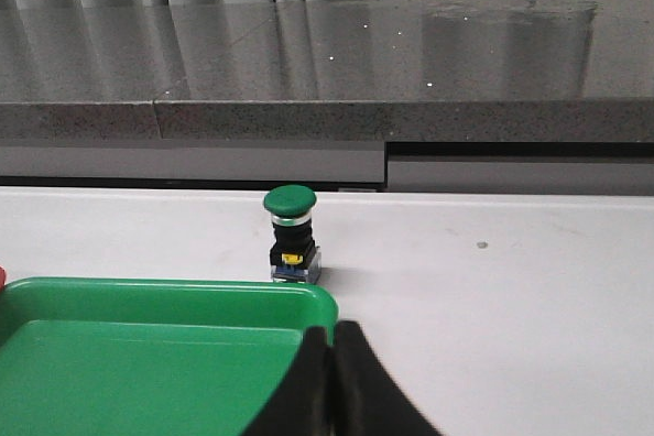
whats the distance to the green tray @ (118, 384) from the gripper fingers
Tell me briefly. I'd put it at 27.1 centimetres.
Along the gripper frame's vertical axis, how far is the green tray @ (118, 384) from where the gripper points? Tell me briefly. It's 14.7 centimetres down.
